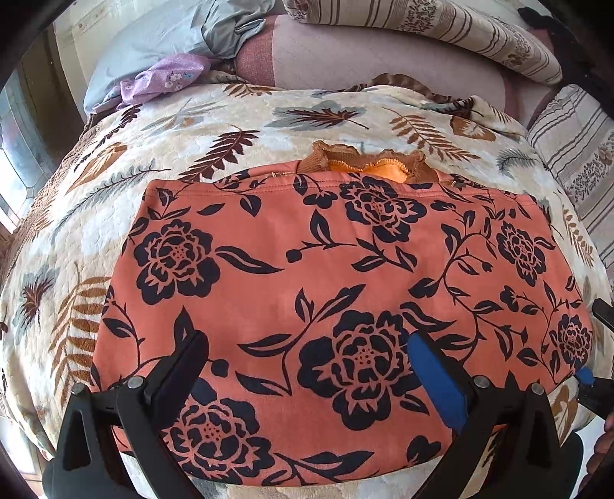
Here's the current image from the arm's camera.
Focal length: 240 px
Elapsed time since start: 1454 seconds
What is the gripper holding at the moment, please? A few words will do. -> Nothing that can be seen
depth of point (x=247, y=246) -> 16.8 cm
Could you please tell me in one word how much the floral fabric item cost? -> Unknown
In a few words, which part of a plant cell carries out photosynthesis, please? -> The chloroplast
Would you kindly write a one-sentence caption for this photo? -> A coral-coloured fabric item with dark flowers lies spread out on a leaf-patterned bedspread.
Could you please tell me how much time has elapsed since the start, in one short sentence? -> 1454 seconds have elapsed since the start.
